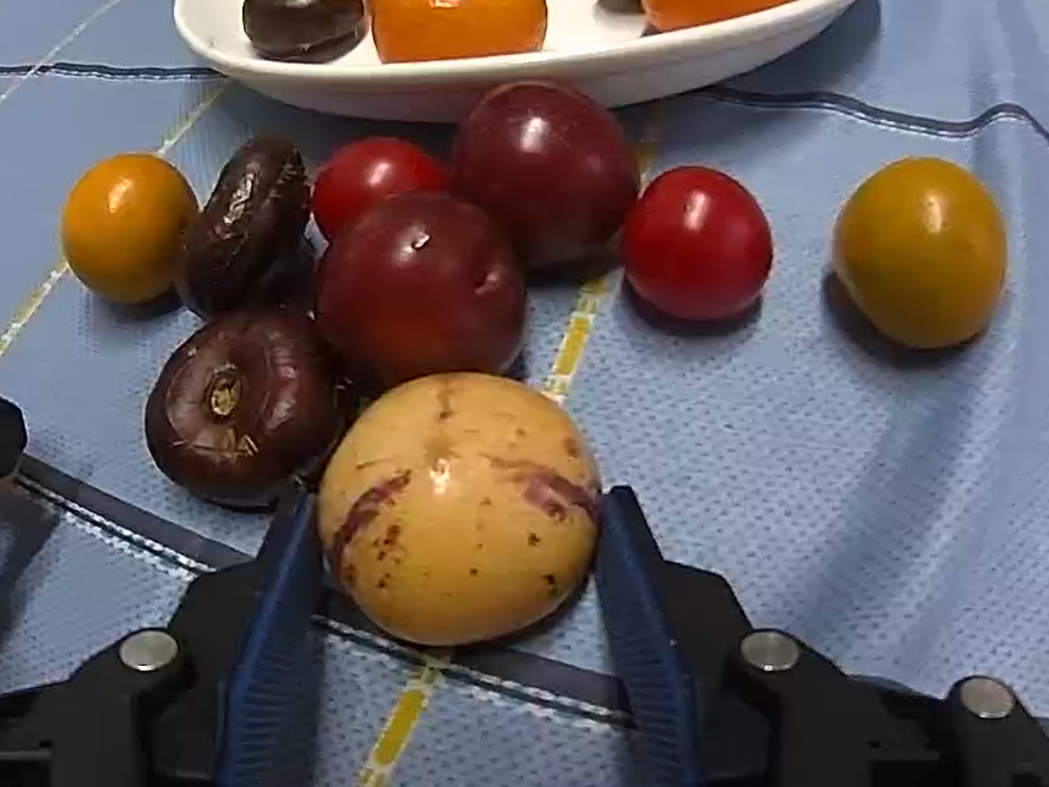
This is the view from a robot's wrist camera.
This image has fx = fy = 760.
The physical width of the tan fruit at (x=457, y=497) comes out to 43 mm.
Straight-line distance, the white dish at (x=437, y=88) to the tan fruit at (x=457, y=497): 101 mm.
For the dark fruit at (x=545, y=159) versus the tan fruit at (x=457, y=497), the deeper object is the dark fruit.
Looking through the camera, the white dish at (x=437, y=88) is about 167 mm away.
